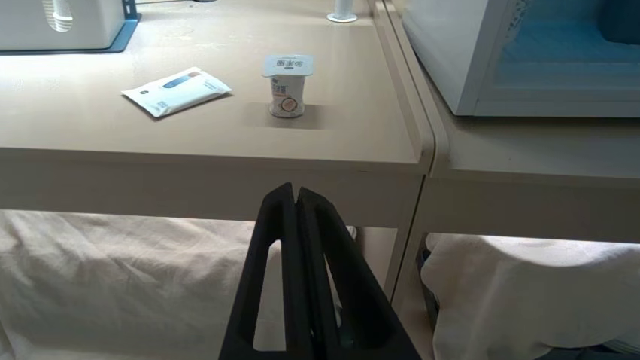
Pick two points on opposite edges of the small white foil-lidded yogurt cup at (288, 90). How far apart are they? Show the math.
Physical span: about 7.6 cm
Edges: (288, 55), (288, 117)
Apparent span = 117 - 55 = 62 px
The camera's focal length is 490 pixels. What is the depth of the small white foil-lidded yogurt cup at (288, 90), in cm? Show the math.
Distance = focal length * physical span / apparent span = 490 * 7.6 / 62 = 60.1 cm
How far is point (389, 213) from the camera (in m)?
0.61
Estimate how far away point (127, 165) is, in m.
0.59
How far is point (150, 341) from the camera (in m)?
0.92
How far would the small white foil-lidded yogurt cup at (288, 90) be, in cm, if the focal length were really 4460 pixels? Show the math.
Distance = focal length * physical span / apparent span = 4460 * 7.6 / 62 = 546.7 cm
